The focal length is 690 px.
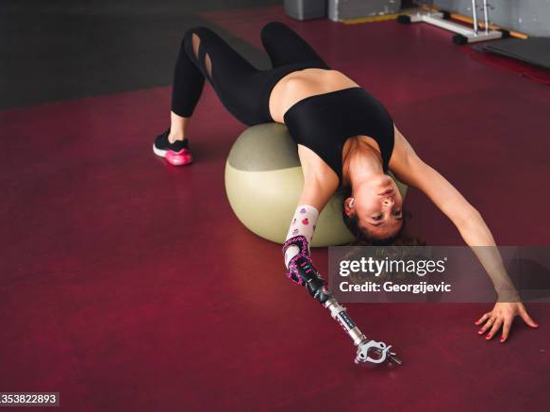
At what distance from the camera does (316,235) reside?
223cm

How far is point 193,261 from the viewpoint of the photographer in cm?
229

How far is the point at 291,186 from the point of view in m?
2.18

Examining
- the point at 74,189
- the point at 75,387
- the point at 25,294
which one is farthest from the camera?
the point at 74,189

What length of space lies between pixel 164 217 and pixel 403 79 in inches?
73.9

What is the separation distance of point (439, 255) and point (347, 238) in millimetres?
313

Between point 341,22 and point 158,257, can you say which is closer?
point 158,257

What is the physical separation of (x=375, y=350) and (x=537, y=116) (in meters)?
1.99

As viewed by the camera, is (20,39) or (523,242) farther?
(20,39)

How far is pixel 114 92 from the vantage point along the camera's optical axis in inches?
148

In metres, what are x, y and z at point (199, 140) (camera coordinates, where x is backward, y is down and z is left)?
(-3.18, -0.30, 0.35)

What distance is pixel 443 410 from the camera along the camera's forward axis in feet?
5.47

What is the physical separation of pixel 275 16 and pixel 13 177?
2.90 m

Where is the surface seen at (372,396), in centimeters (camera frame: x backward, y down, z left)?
(-172, 47, -24)

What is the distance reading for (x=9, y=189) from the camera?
2.76 m

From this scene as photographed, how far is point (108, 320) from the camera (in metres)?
2.02

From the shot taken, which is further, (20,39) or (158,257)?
(20,39)

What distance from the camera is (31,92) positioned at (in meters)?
3.77

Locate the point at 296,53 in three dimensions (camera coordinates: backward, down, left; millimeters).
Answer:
(-2707, -600, -85)

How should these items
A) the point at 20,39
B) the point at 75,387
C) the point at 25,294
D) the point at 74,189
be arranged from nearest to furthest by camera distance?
1. the point at 75,387
2. the point at 25,294
3. the point at 74,189
4. the point at 20,39

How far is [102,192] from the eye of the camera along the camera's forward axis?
8.99 feet

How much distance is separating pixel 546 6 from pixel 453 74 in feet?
3.06

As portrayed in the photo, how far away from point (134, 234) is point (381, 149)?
934 mm
